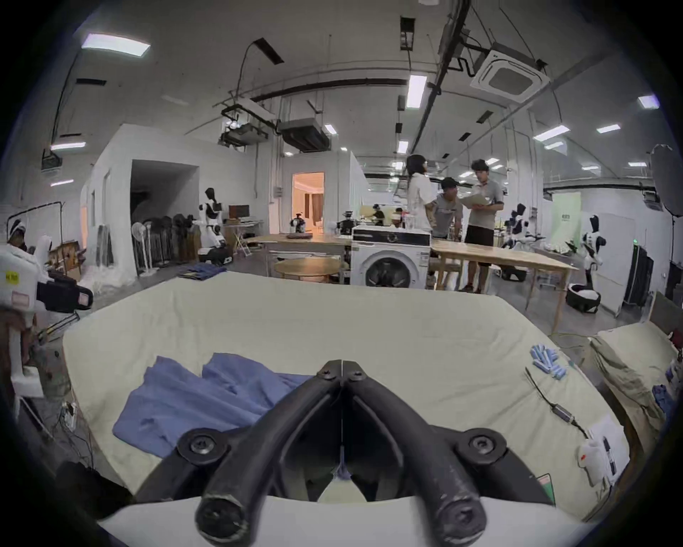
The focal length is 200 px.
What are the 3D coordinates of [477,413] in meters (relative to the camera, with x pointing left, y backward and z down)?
(-0.287, -0.293, 0.295)

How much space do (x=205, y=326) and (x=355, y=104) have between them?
8172 millimetres

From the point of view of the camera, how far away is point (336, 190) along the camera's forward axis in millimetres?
6109

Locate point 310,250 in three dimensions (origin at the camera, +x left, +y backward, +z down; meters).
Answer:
(0.259, -1.673, -0.197)

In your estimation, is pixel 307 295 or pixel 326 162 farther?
pixel 326 162

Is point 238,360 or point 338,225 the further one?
point 338,225

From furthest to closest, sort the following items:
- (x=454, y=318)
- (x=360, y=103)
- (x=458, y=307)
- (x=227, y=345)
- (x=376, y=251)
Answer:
(x=360, y=103), (x=376, y=251), (x=458, y=307), (x=454, y=318), (x=227, y=345)

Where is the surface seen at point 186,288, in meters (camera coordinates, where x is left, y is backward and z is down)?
(0.830, -0.876, 0.080)

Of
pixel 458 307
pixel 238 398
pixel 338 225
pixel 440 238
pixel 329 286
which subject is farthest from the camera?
pixel 338 225

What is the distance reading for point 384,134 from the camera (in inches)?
302.79

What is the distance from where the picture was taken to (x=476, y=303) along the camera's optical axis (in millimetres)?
861

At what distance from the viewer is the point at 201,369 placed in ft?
1.298

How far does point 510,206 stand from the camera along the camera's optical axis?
15.107 feet

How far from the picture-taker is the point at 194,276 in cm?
101.1

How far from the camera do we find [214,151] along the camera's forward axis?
4.130 metres

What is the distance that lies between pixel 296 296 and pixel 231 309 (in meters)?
0.310

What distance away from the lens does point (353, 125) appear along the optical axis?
24.115 ft

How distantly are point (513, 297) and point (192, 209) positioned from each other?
6974 mm

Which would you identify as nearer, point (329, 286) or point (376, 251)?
point (329, 286)

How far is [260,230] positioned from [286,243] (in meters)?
4.994

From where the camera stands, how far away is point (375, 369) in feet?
1.525

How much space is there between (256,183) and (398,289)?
20.546 feet

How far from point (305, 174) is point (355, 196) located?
6.272 ft
